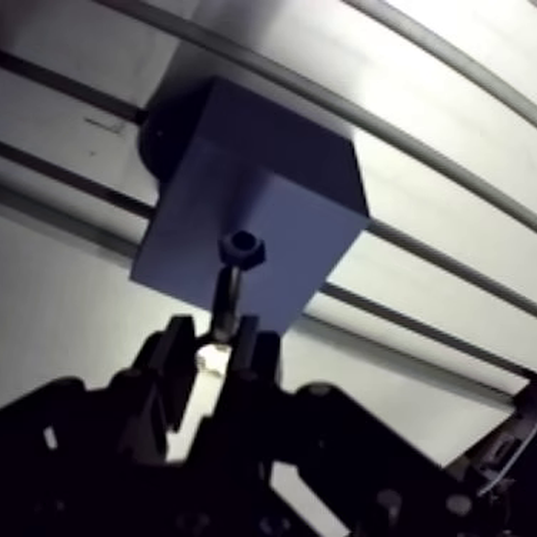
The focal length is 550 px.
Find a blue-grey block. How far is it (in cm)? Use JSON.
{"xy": [254, 170], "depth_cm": 19.4}
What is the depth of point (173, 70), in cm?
23.5
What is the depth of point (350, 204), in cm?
20.8
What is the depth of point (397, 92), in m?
0.25
